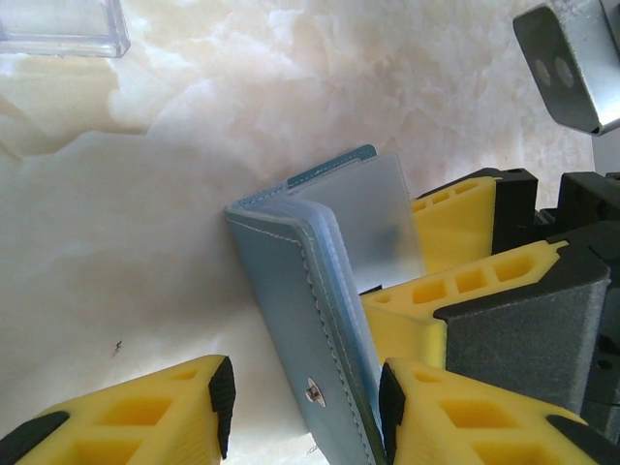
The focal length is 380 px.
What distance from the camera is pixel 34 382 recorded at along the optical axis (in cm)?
10.0

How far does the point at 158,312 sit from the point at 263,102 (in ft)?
0.289

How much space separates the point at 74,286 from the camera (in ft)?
0.349

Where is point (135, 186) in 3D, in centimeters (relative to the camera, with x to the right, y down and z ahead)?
(-5.2, -1.5, 11.8)

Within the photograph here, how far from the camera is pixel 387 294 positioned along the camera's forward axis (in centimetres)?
11.8

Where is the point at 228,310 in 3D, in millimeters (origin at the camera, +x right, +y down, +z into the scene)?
(-27, 27, 138)

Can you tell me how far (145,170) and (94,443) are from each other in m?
0.083

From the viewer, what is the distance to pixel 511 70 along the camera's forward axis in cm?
32.0

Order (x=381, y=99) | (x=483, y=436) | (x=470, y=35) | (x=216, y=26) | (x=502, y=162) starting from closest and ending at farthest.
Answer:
(x=483, y=436)
(x=216, y=26)
(x=381, y=99)
(x=470, y=35)
(x=502, y=162)

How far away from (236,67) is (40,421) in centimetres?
12.6

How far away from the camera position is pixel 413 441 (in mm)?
69

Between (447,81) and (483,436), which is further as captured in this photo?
(447,81)

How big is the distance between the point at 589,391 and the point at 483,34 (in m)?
0.276

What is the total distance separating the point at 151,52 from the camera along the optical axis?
0.401ft

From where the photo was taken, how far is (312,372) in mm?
123

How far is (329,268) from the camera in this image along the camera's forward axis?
90 mm

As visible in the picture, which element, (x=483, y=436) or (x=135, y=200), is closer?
(x=483, y=436)

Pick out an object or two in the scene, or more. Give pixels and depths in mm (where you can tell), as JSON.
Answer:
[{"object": "clear plastic case", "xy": [58, 24]}, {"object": "card holder", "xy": [291, 320], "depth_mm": 120}]
